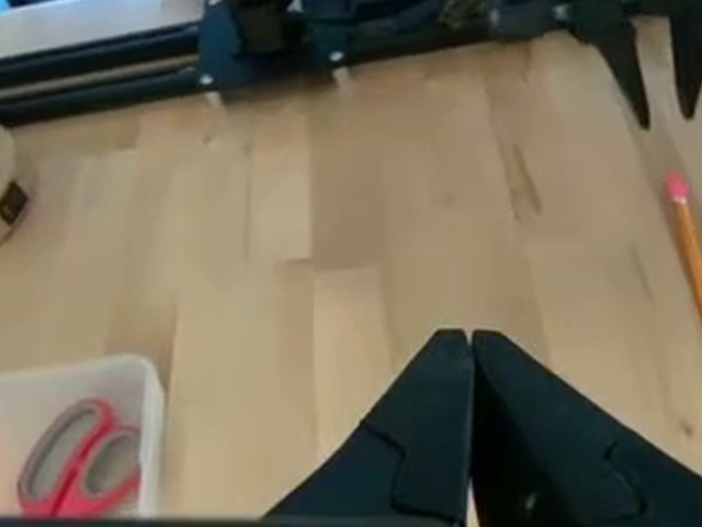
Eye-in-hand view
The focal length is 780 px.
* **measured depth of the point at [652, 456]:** 3 in
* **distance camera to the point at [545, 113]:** 23 in
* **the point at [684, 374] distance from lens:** 17 in
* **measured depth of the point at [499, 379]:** 3 in
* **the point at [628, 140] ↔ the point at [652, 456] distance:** 20 in
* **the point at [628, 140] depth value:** 21 in
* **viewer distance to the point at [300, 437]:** 18 in
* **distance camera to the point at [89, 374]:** 20 in
